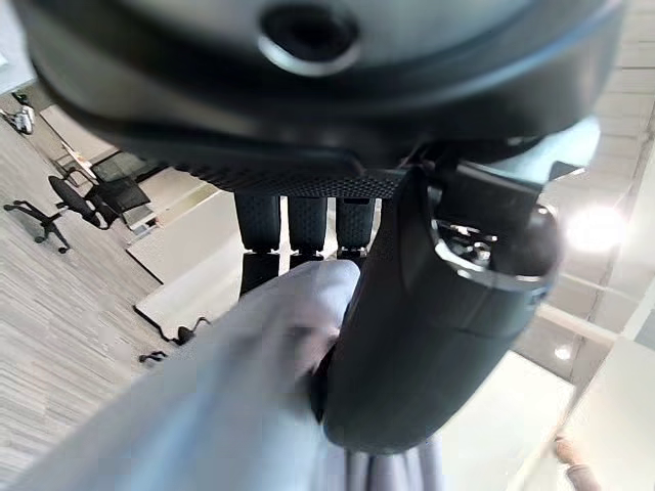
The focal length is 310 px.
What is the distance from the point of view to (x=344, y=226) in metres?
0.140

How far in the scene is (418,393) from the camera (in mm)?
78

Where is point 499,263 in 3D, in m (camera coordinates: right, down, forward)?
(0.036, 0.001, 0.070)

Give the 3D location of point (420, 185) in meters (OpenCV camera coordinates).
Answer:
(0.018, -0.016, 0.070)

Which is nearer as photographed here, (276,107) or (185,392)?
(276,107)

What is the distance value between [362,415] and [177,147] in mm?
81

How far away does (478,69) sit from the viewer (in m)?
0.049

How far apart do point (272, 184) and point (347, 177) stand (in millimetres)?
28

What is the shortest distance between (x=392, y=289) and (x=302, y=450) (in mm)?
57

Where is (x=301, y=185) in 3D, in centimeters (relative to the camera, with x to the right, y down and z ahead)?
(-1.2, -2.2, 9.2)

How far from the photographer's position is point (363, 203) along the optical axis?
0.122 meters

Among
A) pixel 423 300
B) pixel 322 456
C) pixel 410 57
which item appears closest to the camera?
pixel 410 57

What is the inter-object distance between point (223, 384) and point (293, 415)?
2.3 centimetres

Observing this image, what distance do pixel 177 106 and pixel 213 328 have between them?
0.246 ft

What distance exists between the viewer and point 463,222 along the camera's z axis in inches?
2.93

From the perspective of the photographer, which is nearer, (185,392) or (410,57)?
(410,57)

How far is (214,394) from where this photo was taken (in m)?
0.092

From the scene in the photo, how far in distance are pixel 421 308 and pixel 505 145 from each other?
1.51 inches

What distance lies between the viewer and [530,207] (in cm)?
6.7

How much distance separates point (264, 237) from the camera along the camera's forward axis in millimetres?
142

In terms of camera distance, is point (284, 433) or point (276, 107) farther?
point (284, 433)

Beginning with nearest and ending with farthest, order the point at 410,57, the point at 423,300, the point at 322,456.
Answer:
1. the point at 410,57
2. the point at 423,300
3. the point at 322,456

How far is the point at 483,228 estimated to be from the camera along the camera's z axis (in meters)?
0.075
